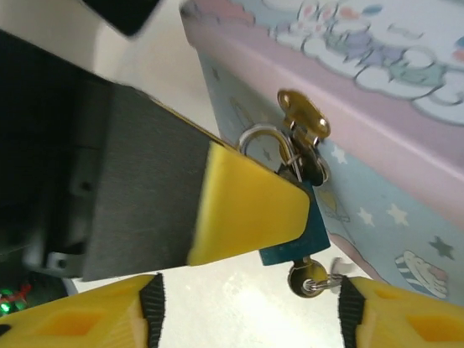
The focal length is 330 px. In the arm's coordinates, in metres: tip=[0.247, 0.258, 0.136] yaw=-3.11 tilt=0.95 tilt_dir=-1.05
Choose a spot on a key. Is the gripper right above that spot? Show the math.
Key: at (305, 277)
Where the gripper would land: (296, 291)
Gap right in the image ≈ 0.003 m
Gap up in the image ≈ 0.005 m
Image right, in the arm's axes = (cos(yaw), sin(yaw)) = (cos(-3.11), sin(-3.11)) = (-1.000, -0.032)
Image up, in the arm's axes = (-sin(yaw), cos(yaw)) = (0.032, -1.000)
Move = gap right × image right + gap up × image up = 0.003 × (-1.000, -0.032) + 0.005 × (0.032, -1.000) = (-0.003, -0.005) m
Goal = tip + move = (0.247, 0.258) + (-0.003, -0.005) = (0.244, 0.253) m
Length of the move = √((-0.003)² + (-0.005)²) = 0.006 m
Lined up (within 0.02 m)? 0.006 < 0.02, so yes
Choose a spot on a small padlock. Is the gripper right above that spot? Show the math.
Small padlock: at (298, 247)
Where the gripper would land: (296, 291)
Gap right in the image ≈ 0.004 m
Gap up in the image ≈ 0.015 m
Image right, in the arm's axes = (cos(yaw), sin(yaw)) = (cos(-3.11), sin(-3.11)) = (-1.000, -0.032)
Image up, in the arm's axes = (-sin(yaw), cos(yaw)) = (0.032, -1.000)
Move = gap right × image right + gap up × image up = 0.004 × (-1.000, -0.032) + 0.015 × (0.032, -1.000) = (-0.004, -0.015) m
Goal = tip + move = (0.247, 0.258) + (-0.004, -0.015) = (0.243, 0.243) m
Length of the move = √((-0.004)² + (-0.015)²) = 0.016 m
Lined up (within 0.02 m)? 0.016 < 0.02, so yes
